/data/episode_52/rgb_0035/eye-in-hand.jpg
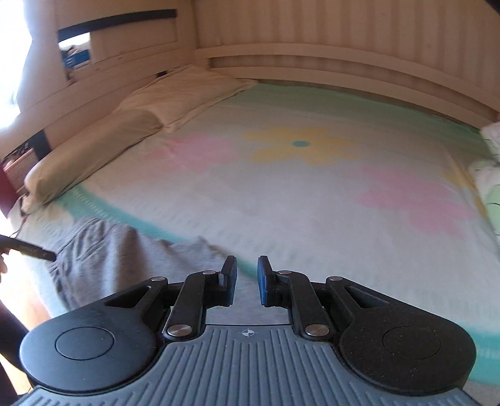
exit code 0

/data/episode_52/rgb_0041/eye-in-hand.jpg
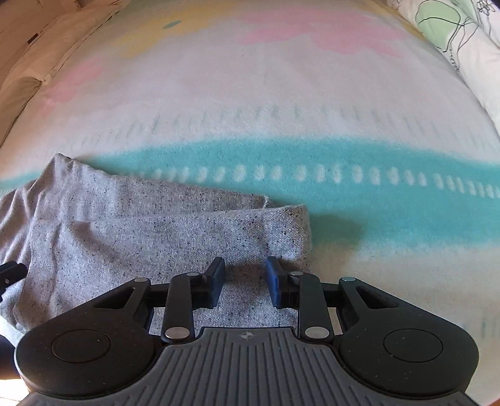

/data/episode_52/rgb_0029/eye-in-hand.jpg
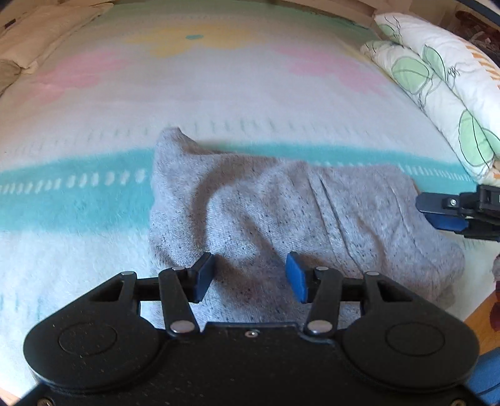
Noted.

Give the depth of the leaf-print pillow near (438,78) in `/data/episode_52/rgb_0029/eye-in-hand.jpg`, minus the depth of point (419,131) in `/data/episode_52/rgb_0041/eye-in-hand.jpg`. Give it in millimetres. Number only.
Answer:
171
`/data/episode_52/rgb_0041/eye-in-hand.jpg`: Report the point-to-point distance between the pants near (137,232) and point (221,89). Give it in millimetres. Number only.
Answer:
227
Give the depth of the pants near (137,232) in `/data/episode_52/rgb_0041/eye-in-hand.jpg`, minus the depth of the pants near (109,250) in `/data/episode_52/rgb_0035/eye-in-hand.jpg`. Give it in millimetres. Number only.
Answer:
-183
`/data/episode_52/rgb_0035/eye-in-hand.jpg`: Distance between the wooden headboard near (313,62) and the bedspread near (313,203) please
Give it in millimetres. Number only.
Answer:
1024
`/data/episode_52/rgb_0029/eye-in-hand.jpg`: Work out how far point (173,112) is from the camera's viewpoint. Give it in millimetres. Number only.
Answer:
314
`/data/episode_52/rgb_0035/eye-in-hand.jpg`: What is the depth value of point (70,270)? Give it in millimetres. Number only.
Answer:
314
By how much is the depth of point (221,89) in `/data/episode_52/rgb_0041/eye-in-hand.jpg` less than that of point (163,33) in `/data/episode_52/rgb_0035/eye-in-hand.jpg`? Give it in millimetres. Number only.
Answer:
738
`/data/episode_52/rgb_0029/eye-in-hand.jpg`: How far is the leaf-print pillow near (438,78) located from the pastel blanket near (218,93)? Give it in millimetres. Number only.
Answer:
536
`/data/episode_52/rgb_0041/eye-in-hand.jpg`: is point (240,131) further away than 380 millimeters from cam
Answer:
No.
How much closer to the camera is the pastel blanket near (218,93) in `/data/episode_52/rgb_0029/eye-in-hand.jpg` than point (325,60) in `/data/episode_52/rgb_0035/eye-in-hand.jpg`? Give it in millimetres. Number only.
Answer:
684
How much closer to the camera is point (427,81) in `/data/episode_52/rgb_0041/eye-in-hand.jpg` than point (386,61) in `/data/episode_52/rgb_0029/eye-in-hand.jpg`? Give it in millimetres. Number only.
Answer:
283
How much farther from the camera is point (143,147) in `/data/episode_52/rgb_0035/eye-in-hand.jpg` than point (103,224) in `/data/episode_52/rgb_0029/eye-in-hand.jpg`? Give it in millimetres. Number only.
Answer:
542
